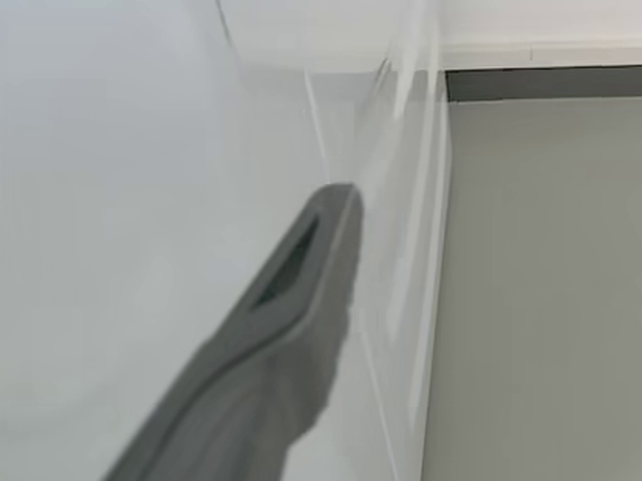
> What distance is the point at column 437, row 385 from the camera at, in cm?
62.9
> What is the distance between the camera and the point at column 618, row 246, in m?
0.690
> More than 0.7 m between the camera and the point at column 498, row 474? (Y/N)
N
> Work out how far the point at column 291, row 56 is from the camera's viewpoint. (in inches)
10.3
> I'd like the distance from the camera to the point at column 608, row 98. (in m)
0.850
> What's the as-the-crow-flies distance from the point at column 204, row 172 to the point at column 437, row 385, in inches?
17.1
